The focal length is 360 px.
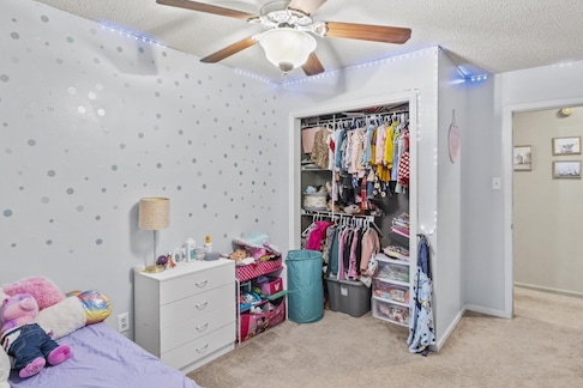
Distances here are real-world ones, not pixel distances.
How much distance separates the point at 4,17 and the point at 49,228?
1.22 metres

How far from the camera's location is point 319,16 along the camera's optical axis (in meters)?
2.21

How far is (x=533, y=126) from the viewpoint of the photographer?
416 centimetres

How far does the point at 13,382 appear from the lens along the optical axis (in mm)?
1568

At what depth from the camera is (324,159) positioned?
3.65m

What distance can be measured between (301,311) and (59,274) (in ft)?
6.41

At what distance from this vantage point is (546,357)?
2.68 meters

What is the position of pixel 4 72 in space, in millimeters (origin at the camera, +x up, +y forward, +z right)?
(684, 2015, -1606)

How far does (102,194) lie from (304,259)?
1.81 m

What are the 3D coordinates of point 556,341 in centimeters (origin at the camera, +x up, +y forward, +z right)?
(-121, 292, 216)

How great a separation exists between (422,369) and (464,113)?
7.79 ft

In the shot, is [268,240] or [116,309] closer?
[116,309]

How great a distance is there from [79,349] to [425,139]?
263 centimetres

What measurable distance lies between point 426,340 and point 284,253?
61.9 inches

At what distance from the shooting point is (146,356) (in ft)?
5.77

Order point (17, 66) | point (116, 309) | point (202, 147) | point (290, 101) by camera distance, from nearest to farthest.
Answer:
1. point (17, 66)
2. point (116, 309)
3. point (202, 147)
4. point (290, 101)

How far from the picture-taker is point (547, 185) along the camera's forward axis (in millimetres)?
4086

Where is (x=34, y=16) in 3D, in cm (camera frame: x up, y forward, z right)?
(105, 211, -152)

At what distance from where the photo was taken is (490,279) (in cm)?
355

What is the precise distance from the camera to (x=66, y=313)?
6.47 feet

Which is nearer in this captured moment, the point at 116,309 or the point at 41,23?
the point at 41,23

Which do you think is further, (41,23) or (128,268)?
(128,268)

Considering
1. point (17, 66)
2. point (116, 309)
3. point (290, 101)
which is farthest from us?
point (290, 101)
